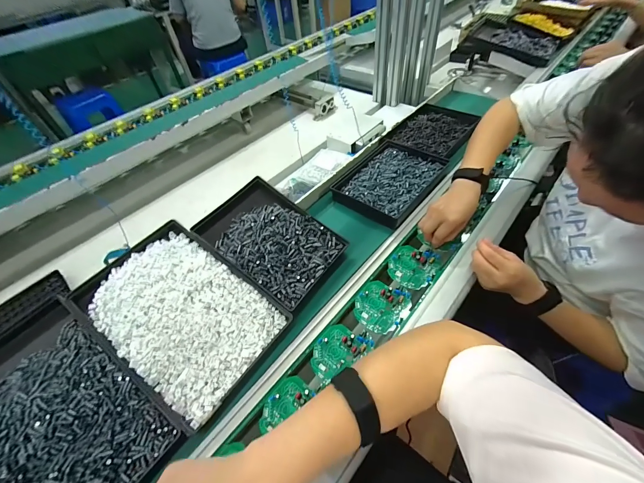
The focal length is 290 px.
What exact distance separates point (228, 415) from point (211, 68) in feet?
8.45

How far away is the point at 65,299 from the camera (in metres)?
0.42

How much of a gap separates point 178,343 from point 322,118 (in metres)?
0.96

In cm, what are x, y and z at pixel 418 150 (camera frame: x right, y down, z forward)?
(23.1, -21.8, 68.4)

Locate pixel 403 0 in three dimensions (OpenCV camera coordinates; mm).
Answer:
(257, -762, 902)

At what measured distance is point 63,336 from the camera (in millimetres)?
406

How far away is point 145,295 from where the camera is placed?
42.0 centimetres

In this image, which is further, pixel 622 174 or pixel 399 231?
pixel 399 231

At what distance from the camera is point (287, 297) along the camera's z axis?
1.501 ft

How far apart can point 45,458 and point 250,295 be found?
0.29m

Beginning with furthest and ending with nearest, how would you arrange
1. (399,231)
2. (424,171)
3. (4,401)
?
(424,171)
(399,231)
(4,401)

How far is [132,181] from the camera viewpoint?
3.208ft

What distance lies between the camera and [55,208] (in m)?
0.81

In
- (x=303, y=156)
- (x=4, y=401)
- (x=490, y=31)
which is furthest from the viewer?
(x=490, y=31)

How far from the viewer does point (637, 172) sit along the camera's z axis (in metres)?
0.24

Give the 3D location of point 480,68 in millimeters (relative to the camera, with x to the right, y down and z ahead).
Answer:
(673, -735, 1213)

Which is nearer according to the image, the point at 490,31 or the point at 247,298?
the point at 247,298

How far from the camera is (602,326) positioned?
0.45m

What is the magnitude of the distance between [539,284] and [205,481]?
1.653ft

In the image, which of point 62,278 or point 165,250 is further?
point 62,278

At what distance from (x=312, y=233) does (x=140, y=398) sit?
1.131 feet

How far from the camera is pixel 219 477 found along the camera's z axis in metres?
0.23

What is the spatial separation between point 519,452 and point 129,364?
0.44m
